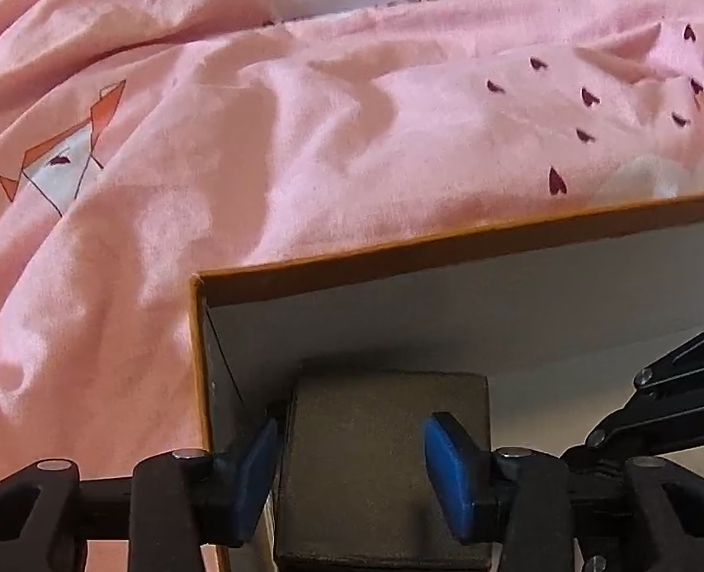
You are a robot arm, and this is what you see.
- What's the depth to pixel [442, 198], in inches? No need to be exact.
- 11in
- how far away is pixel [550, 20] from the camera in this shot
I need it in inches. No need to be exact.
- 17in
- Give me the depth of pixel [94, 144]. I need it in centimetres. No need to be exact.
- 36cm
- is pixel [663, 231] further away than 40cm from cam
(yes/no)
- No
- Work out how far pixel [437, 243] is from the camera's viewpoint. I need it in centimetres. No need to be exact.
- 19cm
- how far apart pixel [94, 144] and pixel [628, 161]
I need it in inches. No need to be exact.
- 13in
